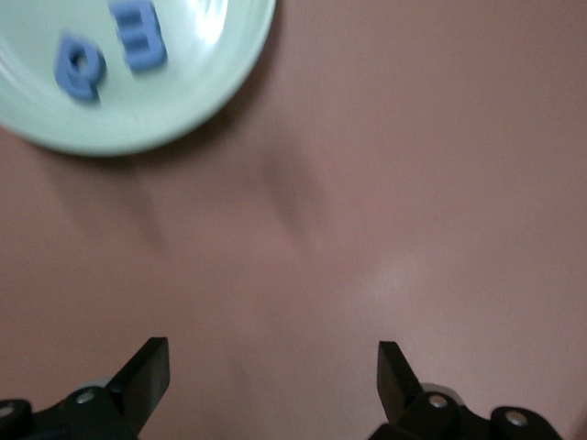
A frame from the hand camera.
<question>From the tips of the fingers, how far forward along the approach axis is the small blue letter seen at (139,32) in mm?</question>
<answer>53 millimetres</answer>
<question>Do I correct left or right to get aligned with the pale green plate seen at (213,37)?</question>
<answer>left</answer>
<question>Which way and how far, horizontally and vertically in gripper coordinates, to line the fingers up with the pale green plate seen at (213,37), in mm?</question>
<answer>40 millimetres left / 170 millimetres up</answer>
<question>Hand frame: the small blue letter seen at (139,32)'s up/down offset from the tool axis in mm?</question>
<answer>168 millimetres up</answer>
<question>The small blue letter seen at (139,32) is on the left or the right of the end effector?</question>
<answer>left</answer>
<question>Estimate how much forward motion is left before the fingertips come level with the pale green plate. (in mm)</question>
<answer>63 millimetres</answer>
